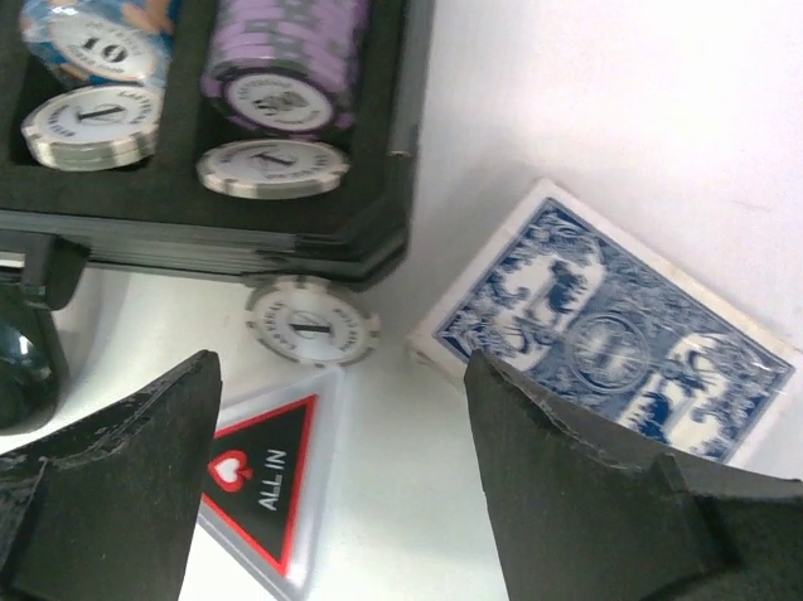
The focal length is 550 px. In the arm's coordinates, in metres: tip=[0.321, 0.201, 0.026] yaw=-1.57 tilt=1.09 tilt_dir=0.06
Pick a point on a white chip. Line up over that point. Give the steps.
White chip: pixel (265, 169)
Where the gripper would land: (351, 365)
Offset right in the image ≈ -0.017 m
Offset up in the image ≈ 0.046 m
Image right, in the arm's axes = (cos(yaw), sin(yaw)) = (cos(-1.57), sin(-1.57)) = (0.001, -1.000)
Image up, in the arm's axes = (-sin(yaw), cos(yaw)) = (1.000, 0.001)
Move = offset right · image right + offset up · image up = -0.017 · (0.001, -1.000) + 0.046 · (1.000, 0.001) = (0.046, 0.017) m
Goal = tip + move = (0.321, 0.201) + (0.046, 0.017) = (0.367, 0.218) m
Distance to move = √(0.046² + 0.017²) = 0.049 m
Lined up to begin with (within 0.02 m)? 0.049 ≥ 0.02, so no
